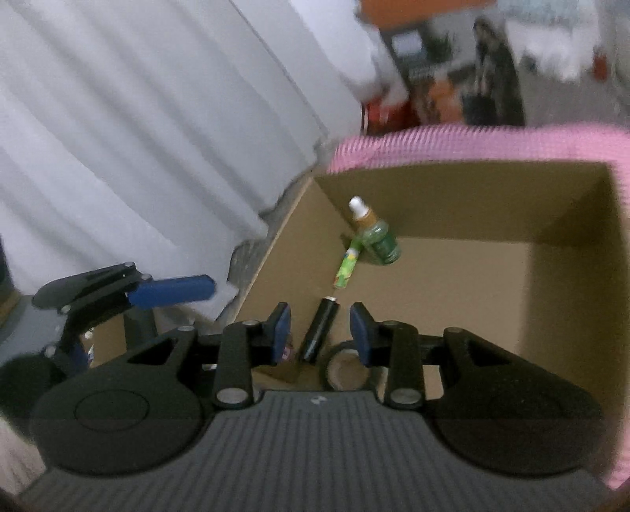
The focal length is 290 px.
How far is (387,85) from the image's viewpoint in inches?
52.40

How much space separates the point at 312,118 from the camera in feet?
4.64

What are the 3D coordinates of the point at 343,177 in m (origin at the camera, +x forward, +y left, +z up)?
(0.321, -0.023, 0.075)

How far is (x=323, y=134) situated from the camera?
1.48 metres

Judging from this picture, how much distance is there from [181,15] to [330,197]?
3.890ft

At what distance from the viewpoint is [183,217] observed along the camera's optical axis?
1080 mm

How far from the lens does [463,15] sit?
2.039 feet

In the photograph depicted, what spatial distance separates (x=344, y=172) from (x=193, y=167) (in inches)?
36.95

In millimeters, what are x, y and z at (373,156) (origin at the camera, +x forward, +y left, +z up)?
(480, -88, 151)

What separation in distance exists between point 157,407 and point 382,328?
0.07 m

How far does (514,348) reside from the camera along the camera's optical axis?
22.0cm

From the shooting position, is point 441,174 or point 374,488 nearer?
point 374,488

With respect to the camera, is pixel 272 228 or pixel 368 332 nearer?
pixel 368 332

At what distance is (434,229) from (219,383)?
31.0cm

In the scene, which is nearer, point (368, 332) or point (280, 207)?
point (368, 332)

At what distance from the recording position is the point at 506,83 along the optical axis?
2.477ft

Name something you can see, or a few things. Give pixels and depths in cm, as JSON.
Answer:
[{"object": "green printed tube", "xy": [345, 272], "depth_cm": 36.5}, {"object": "cardboard box", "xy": [473, 205], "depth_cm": 26.5}, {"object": "green dropper bottle", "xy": [376, 240], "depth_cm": 31.8}]

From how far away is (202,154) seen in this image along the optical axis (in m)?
1.07
